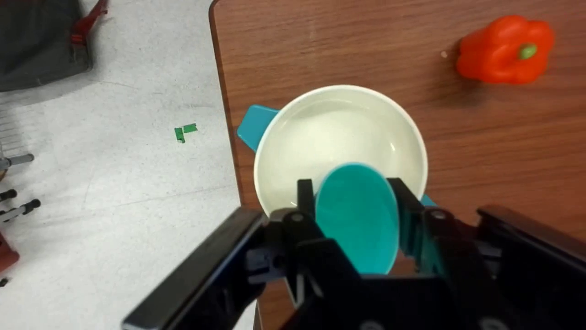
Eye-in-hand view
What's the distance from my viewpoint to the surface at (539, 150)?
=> Approx. 29.5 cm
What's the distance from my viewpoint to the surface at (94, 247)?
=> Approx. 112.6 cm
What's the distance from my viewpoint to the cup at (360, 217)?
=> Approx. 18.2 cm
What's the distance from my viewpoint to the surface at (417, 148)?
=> Approx. 23.2 cm
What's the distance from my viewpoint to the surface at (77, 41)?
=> Approx. 90.0 cm
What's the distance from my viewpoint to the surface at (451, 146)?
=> Approx. 29.6 cm
